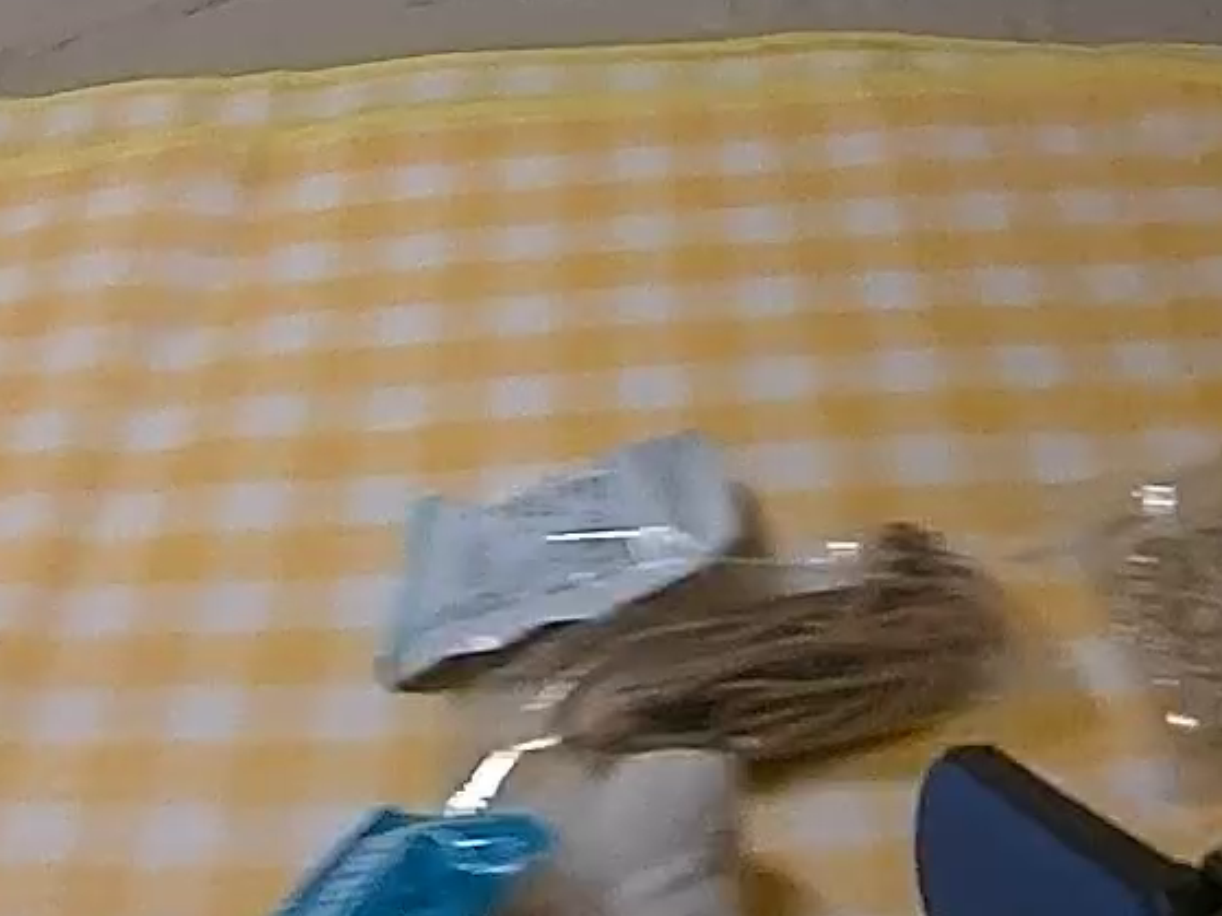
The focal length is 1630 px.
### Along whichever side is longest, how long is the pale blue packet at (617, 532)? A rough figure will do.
0.09 m

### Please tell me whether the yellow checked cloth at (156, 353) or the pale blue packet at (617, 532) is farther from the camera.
the yellow checked cloth

